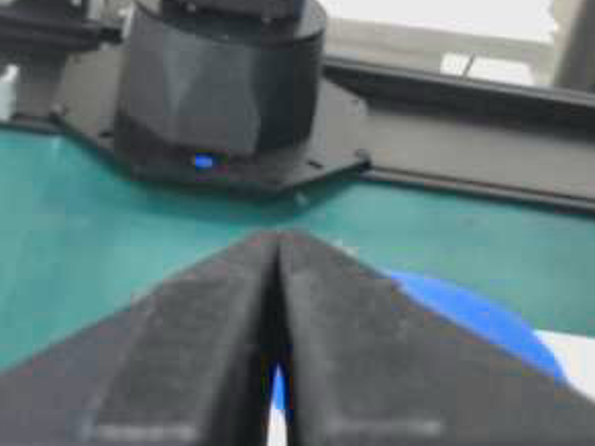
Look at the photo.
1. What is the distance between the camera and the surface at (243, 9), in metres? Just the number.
0.633
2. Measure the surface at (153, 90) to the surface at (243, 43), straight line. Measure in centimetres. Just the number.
5.7
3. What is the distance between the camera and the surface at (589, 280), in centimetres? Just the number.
68.6
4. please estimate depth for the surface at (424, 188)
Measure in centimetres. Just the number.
74.3
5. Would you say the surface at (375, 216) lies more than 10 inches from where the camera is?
yes
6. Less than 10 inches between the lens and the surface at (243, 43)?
no
